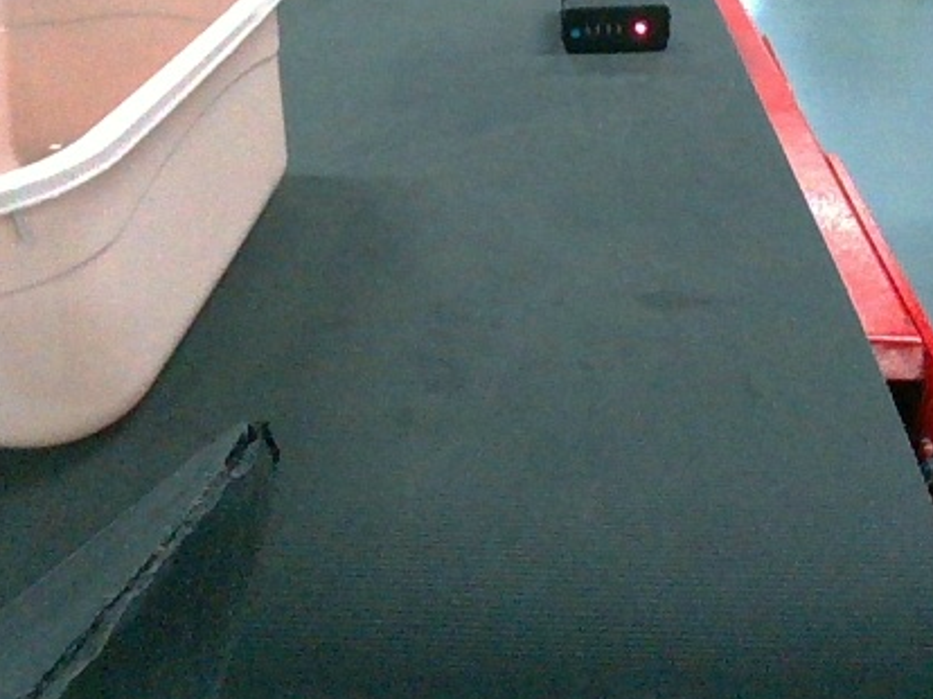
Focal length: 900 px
the box seen at <21, 204> lateral side: Left
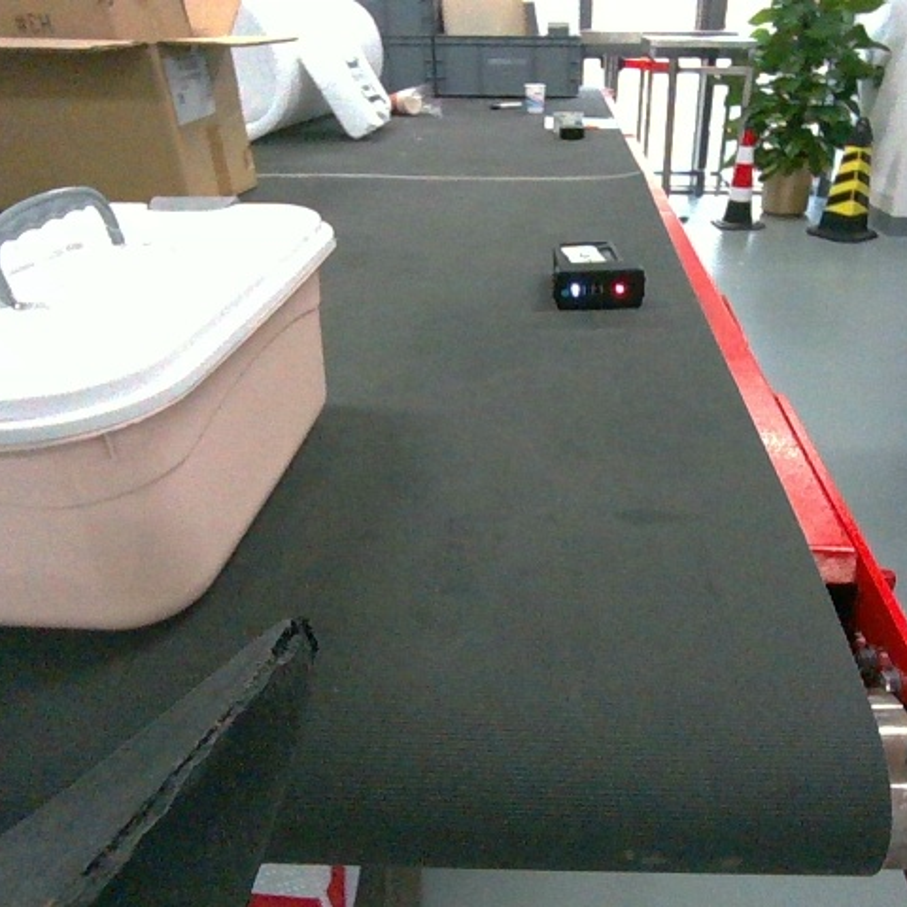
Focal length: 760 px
the box seen at <99, 511> lateral side: Left
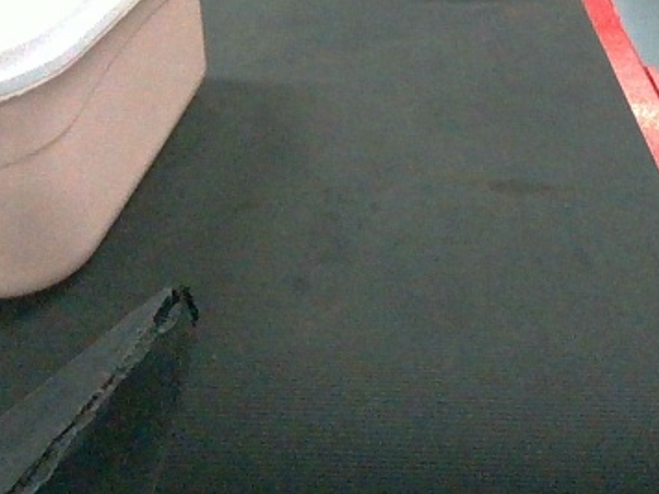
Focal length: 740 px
the box seen at <4, 184> lateral side: Left
